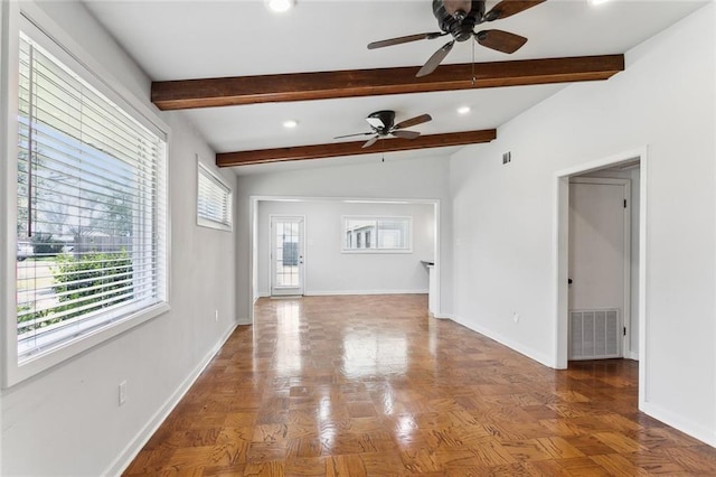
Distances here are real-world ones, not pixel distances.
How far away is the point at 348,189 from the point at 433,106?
2610 millimetres

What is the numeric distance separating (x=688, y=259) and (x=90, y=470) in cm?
374

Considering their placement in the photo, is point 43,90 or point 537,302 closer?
point 43,90

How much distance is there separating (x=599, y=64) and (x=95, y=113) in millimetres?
3606

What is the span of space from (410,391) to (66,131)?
2.97m

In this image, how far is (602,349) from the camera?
4.19 metres

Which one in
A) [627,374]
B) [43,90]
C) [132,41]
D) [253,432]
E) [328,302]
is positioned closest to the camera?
[43,90]

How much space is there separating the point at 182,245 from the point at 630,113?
3854mm

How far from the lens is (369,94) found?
9.86ft

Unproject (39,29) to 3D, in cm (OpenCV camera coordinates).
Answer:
(-126, -83, 148)

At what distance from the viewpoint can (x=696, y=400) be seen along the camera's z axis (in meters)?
2.47

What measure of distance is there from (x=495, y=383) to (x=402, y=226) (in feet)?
20.4

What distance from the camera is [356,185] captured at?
6.35 m

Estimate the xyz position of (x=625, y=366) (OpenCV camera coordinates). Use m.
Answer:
(2.82, 1.35, 3.93)

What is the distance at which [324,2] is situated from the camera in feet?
6.47

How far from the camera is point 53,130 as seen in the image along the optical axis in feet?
5.29

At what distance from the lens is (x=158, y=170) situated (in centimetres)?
277

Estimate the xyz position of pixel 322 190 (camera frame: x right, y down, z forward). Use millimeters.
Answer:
(-591, -797, 6258)

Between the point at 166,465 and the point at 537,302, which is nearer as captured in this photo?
the point at 166,465

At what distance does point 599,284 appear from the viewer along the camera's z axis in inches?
163

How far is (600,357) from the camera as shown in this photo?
4176 mm

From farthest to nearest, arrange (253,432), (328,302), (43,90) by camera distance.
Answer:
(328,302) → (253,432) → (43,90)
